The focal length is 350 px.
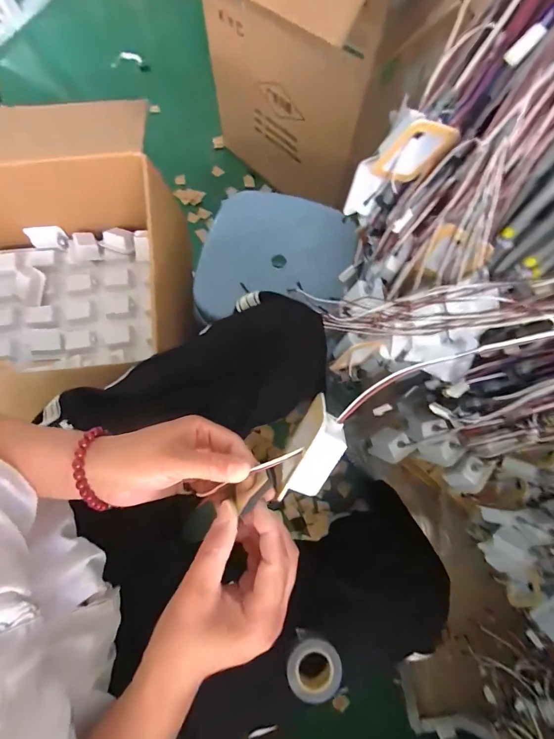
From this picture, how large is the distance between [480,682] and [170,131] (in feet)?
6.59

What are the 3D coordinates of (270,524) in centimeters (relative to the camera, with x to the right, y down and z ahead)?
(-0.5, 10.6, 24.3)

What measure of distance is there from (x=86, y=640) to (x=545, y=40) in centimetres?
62.5

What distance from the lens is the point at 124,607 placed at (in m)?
0.32

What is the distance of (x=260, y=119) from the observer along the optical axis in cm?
99.2

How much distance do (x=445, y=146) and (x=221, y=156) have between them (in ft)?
3.76

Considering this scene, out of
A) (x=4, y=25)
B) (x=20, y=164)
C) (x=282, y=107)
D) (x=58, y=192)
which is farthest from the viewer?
(x=4, y=25)

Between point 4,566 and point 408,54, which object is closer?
point 4,566

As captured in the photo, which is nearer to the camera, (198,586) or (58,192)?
(198,586)

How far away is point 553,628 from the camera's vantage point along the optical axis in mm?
626

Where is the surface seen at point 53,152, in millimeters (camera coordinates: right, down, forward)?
(-393, -381, 623)

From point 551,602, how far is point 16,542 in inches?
33.17

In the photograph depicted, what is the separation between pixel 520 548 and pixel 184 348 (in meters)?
0.70

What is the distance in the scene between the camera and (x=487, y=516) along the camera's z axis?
2.301ft

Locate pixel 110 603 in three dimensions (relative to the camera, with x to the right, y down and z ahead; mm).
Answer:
(-146, 204, 309)

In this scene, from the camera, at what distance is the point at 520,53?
0.996 feet

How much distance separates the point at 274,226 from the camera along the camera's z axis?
66.2 centimetres

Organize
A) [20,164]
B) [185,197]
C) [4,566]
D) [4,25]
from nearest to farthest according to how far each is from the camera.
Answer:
[4,566] < [20,164] < [185,197] < [4,25]

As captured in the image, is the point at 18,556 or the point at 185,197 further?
the point at 185,197

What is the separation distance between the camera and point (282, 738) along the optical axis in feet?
3.43

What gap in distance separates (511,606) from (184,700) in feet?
2.46

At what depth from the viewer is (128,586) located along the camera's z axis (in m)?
0.33

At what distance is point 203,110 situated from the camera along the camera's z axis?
1.40 metres
